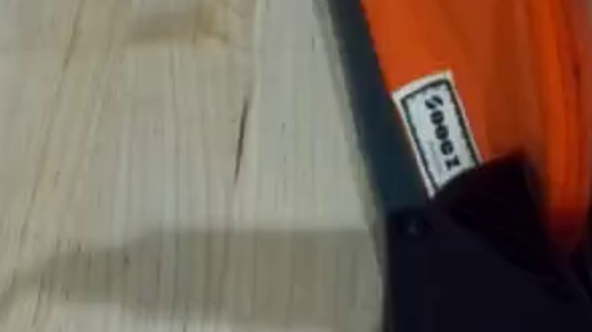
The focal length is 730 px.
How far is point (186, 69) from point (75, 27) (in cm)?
4.5

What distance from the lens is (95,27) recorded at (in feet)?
0.92

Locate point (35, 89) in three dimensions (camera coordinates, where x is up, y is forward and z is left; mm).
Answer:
(28, 274, 93)

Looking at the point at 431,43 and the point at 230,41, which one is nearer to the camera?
the point at 431,43

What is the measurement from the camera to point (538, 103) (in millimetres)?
174

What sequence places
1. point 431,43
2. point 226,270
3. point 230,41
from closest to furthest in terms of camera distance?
point 431,43, point 226,270, point 230,41

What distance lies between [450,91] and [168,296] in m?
0.12

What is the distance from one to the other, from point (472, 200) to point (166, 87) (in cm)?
14.4

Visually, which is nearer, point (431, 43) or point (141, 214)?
point (431, 43)

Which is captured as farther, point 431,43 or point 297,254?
point 297,254

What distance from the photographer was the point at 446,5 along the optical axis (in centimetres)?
20.1

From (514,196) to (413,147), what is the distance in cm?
5.3

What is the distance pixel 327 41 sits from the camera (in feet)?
0.90

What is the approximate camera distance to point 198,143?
26.6 cm

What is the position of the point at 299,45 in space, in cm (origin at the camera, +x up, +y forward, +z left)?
(4.5, 27.3, -0.2)

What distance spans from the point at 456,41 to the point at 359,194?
3.04 inches

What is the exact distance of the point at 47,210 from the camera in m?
0.26

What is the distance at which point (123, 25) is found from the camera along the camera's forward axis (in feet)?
0.92

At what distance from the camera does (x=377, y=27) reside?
220 millimetres

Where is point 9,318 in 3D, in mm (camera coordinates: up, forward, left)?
(-50, 254, 93)

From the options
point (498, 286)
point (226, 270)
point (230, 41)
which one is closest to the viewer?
point (498, 286)

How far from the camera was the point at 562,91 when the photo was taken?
0.552 feet
